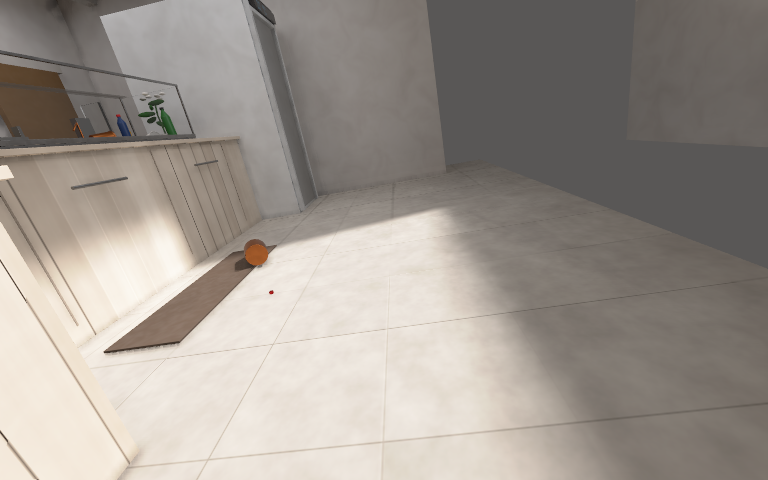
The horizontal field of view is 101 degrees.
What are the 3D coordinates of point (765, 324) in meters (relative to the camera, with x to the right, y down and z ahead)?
(1.177, 0.261, 0.974)

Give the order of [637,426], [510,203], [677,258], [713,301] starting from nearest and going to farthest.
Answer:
1. [637,426]
2. [713,301]
3. [677,258]
4. [510,203]

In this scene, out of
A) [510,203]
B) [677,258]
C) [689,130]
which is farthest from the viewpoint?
[689,130]

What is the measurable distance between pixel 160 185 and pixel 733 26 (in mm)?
5233

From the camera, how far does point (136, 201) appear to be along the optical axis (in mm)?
2151

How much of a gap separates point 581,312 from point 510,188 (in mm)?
2167

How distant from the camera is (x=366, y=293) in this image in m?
1.632

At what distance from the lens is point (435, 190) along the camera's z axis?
3.692 metres

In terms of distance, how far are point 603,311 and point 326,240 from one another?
196.5cm

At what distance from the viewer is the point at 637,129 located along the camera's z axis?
14.189 ft

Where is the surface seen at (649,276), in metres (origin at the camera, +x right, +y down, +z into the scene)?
(1.110, 0.153, 1.320)

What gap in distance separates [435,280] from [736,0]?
4019mm

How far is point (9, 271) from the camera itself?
28.29 inches

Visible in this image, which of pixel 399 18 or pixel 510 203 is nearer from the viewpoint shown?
pixel 510 203

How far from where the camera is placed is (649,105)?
13.314ft

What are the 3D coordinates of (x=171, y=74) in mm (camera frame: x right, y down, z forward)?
(-2296, -1788, 3409)

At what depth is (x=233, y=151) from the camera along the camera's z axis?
3.511 m

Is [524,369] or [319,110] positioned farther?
[319,110]

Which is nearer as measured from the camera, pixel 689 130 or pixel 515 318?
pixel 515 318

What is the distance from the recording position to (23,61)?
11.641ft

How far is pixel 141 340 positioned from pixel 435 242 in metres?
1.718

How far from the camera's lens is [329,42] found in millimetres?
4163

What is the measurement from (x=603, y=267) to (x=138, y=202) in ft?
9.230
